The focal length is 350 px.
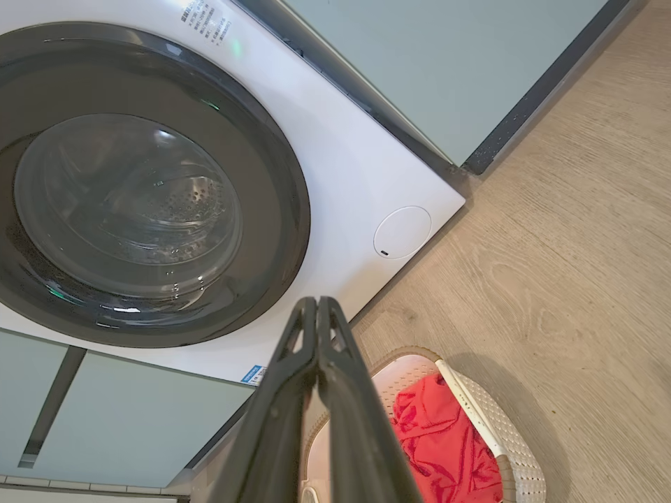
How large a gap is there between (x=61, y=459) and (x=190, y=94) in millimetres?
944

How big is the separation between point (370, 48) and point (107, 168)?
1.291ft

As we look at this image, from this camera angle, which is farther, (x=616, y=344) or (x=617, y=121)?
(x=617, y=121)

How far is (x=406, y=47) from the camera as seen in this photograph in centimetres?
47.0

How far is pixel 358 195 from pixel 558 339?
34.4cm

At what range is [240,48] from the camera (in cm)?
40.1

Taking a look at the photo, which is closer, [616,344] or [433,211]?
[616,344]

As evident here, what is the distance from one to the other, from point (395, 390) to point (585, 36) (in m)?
0.621

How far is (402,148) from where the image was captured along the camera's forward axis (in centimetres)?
54.0

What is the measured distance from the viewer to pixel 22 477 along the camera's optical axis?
0.780m

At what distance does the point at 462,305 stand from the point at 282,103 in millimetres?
429

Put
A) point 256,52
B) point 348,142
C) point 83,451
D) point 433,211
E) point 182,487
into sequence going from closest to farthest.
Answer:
point 256,52 → point 348,142 → point 433,211 → point 83,451 → point 182,487

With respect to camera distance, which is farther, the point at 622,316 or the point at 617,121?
the point at 617,121

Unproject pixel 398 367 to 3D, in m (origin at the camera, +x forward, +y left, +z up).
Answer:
(0.470, -0.083, -0.156)

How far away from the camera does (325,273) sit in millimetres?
637

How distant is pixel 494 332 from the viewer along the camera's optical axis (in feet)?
1.755

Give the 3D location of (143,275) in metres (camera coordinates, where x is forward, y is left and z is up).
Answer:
(0.554, 0.323, -0.041)

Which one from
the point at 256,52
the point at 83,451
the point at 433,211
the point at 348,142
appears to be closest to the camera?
the point at 256,52

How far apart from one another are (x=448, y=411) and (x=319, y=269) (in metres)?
0.304

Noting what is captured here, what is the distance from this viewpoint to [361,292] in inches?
27.39

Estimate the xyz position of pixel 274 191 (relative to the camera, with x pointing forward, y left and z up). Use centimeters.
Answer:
(48.6, 8.9, 8.6)

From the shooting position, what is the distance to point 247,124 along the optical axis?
41.8 cm

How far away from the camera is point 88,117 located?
396 mm
